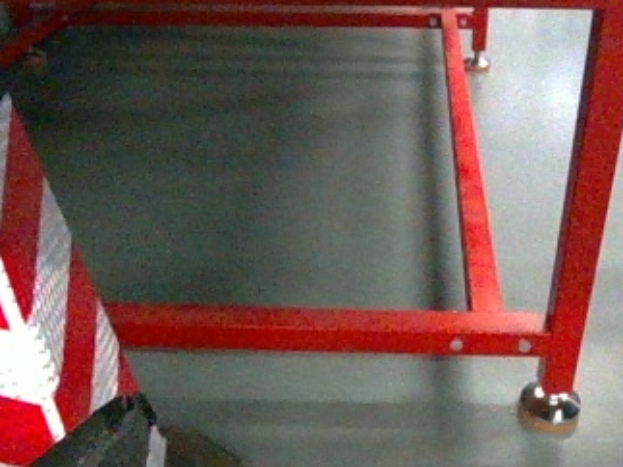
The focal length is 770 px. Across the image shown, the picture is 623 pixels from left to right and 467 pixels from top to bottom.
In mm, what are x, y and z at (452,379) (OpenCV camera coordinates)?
(193, 200, 1043)

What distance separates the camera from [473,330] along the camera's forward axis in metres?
0.906

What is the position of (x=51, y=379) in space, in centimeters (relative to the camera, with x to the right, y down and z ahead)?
(-19.4, 11.0, 59.8)

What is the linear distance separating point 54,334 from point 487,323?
1.668 ft

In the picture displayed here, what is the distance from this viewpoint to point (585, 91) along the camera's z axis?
739 mm

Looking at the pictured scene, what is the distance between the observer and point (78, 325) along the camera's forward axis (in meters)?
0.657

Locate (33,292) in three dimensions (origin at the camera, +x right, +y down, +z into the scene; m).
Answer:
(-0.203, 0.043, 0.587)

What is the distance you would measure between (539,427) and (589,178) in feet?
1.165

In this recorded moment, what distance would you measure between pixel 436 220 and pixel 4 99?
947 millimetres

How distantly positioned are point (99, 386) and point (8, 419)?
98 millimetres

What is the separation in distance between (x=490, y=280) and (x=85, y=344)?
0.545 m

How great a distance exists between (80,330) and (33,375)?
3.17 inches

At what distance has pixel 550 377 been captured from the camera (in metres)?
0.931

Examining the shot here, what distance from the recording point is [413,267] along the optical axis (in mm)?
1284

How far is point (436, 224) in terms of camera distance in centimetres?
140.3

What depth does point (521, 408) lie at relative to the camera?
97.9cm

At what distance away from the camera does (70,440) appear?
0.307 feet

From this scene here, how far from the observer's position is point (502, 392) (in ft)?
3.329
